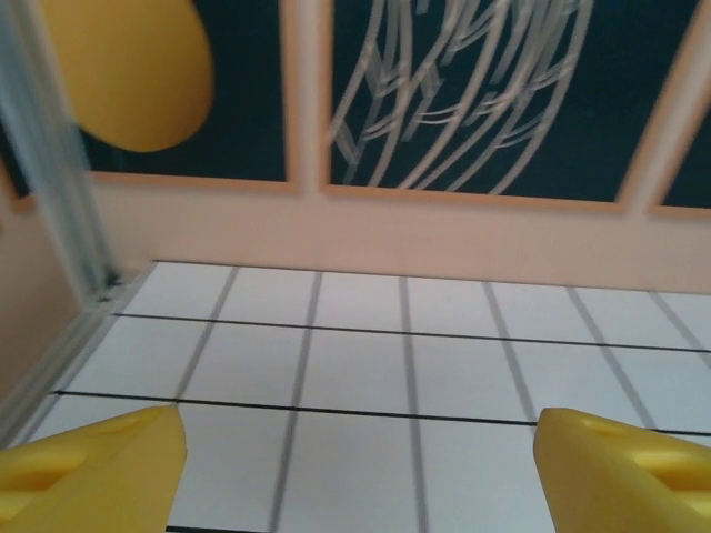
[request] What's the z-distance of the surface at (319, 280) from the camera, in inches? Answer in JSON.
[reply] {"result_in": 20}
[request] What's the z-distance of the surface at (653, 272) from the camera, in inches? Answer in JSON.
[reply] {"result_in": 20}
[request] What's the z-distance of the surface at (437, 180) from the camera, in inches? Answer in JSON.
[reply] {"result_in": 18}
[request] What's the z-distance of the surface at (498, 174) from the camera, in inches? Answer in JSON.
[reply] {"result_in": 18}
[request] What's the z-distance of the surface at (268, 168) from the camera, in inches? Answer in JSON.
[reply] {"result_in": 18}
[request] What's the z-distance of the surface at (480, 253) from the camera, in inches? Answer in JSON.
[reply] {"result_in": 20}
